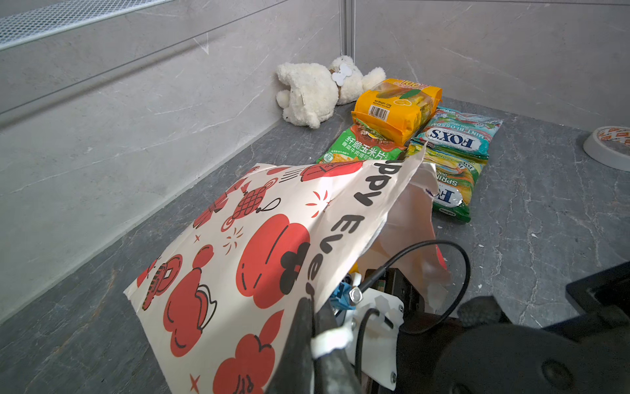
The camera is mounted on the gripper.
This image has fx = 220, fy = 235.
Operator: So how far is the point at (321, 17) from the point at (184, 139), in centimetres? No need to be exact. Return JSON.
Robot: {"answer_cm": 47}
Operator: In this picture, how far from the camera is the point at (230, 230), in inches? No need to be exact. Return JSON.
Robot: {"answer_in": 7}
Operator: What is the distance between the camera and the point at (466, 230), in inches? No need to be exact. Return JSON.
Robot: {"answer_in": 13}
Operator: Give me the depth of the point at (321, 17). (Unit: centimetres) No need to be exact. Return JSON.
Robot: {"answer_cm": 61}
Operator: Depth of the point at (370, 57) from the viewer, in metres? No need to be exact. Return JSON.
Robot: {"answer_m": 0.71}
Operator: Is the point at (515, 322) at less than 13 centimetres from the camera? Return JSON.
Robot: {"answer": false}
